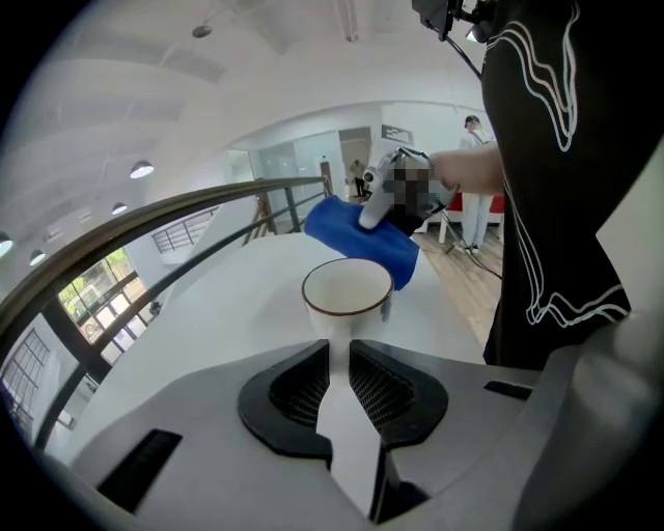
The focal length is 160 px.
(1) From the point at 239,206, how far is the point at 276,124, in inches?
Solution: Approx. 67.3in
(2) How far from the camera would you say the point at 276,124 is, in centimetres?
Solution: Approx. 224.6cm
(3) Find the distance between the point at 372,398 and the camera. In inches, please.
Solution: Approx. 3.0in
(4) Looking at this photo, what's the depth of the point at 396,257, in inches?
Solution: Approx. 6.7in
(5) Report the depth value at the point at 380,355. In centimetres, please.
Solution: Approx. 7.9cm
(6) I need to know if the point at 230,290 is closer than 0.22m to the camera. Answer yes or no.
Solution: No
